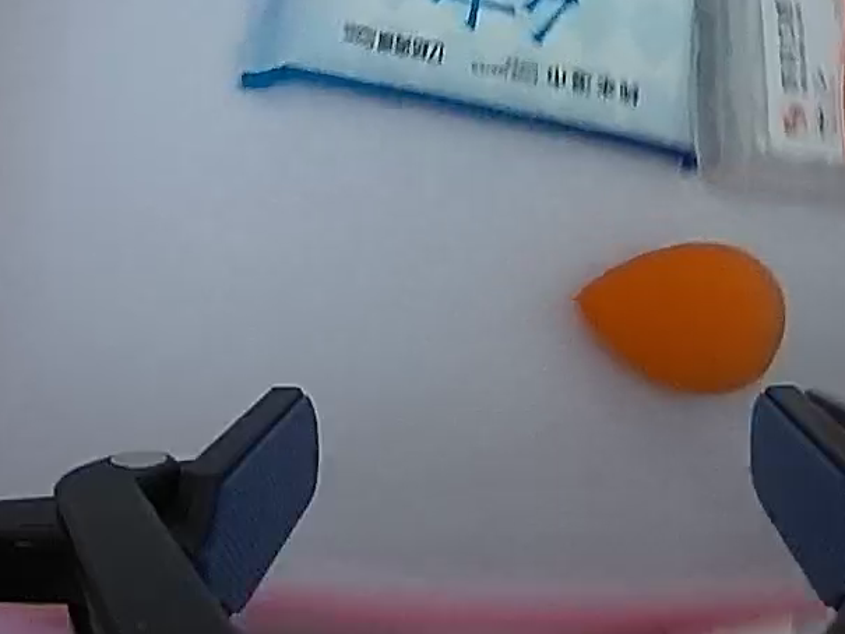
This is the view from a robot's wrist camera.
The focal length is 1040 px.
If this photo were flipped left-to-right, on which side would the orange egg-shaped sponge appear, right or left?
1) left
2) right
1
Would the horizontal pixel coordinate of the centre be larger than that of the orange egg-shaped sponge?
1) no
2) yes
1
